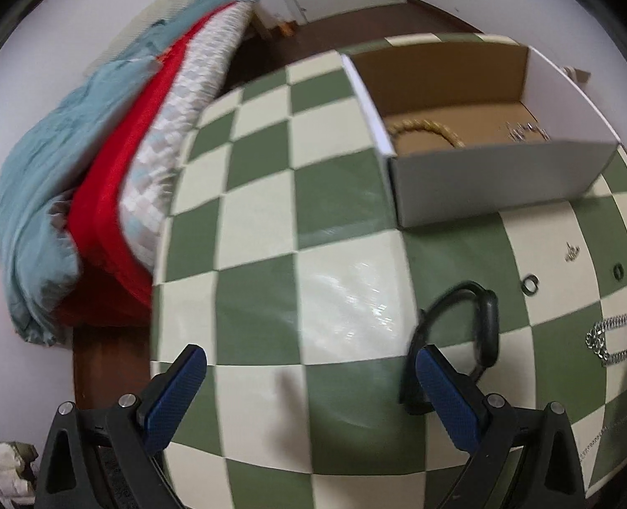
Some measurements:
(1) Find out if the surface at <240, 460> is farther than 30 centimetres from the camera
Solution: No
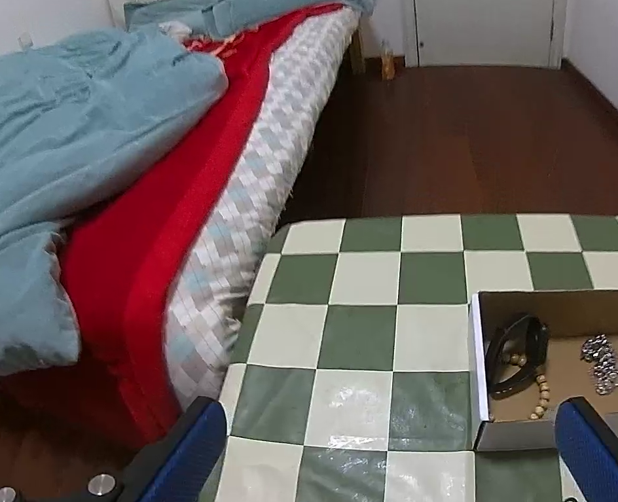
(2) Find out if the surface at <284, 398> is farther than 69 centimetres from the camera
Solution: No
